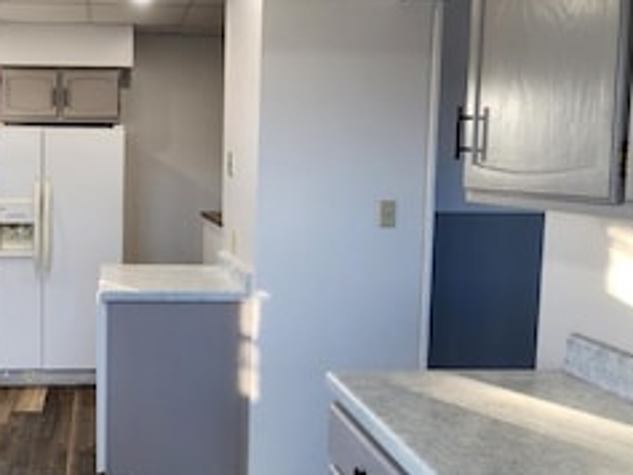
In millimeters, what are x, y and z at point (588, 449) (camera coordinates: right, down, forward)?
(475, 386, 1607)

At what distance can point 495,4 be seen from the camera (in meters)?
2.00

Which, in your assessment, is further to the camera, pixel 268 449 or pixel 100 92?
pixel 100 92

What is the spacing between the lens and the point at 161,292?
311 centimetres

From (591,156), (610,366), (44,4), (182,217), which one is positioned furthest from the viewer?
(182,217)

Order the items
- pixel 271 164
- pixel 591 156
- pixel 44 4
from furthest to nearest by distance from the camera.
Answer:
pixel 44 4
pixel 271 164
pixel 591 156

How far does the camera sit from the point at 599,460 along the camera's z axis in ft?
5.11

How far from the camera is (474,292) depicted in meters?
4.03

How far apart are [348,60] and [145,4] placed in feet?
5.49

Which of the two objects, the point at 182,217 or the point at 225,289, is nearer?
the point at 225,289

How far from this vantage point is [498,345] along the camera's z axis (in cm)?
413

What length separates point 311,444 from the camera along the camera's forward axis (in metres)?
3.30

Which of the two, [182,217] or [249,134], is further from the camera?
[182,217]

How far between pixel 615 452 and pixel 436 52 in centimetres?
200

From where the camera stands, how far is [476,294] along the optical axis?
13.3 feet

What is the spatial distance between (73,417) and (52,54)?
7.38 ft

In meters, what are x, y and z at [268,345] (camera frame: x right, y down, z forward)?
(-0.20, 0.42, 3.20)

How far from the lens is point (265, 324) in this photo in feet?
10.4

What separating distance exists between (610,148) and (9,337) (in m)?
3.91

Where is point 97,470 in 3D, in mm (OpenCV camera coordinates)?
(-942, 1012, 3380)

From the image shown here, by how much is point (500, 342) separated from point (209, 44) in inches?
110

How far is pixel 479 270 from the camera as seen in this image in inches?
158

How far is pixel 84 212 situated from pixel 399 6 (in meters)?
2.29
